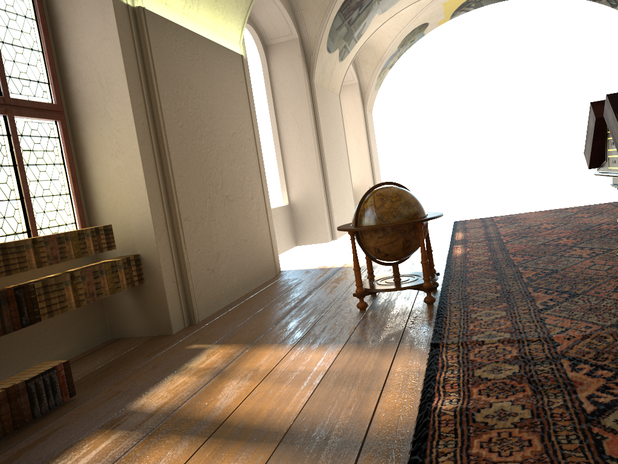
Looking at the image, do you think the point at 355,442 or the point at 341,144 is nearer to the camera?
the point at 355,442

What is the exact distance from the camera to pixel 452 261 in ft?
27.5

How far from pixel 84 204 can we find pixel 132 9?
2.44m

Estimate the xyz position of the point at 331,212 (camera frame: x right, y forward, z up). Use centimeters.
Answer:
(61, 1431, 81)

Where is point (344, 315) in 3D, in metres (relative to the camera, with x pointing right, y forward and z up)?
(0.41, 6.22, -0.84)

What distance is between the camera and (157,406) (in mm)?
4204

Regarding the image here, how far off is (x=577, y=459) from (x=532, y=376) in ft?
3.54

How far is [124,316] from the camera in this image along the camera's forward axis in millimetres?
6694

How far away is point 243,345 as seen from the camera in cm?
556

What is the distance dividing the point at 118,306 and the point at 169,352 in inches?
53.9

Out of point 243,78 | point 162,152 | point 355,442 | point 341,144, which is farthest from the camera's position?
point 341,144

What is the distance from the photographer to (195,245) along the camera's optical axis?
23.4ft

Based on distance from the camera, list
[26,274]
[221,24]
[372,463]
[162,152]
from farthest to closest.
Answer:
[221,24] → [162,152] → [26,274] → [372,463]

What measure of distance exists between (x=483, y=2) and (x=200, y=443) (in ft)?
70.1

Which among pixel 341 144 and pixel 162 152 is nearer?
pixel 162 152

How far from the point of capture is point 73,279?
5387 millimetres

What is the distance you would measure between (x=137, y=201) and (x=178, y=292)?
4.07 feet

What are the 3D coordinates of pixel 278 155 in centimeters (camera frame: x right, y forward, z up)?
(-80, 1397, 227)

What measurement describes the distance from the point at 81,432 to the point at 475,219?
1184 centimetres

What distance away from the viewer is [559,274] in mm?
6463

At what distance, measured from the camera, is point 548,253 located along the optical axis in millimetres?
7884

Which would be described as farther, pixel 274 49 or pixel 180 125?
pixel 274 49

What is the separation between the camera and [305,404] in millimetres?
3837
